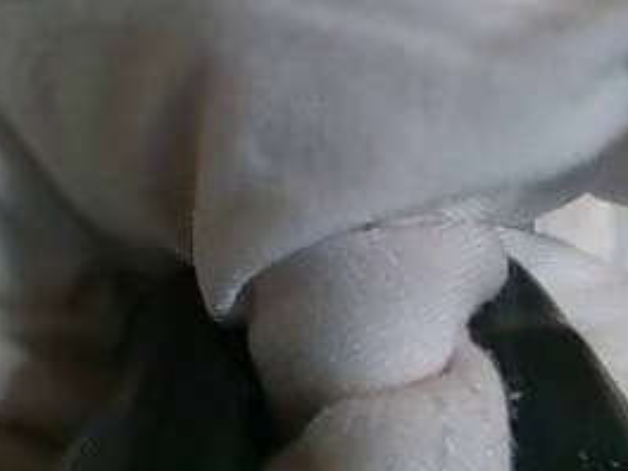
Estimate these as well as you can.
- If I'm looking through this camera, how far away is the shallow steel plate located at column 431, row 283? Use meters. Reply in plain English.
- I can't tell, because I don't see any shallow steel plate.
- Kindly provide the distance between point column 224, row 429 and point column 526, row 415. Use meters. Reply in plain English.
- 0.02 m
